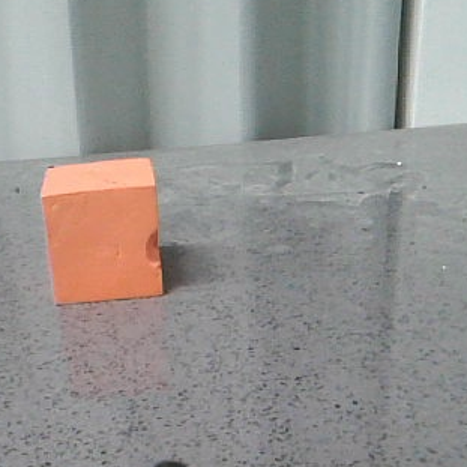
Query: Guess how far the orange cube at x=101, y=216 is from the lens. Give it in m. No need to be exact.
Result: 0.38 m
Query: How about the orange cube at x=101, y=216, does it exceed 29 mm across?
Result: yes
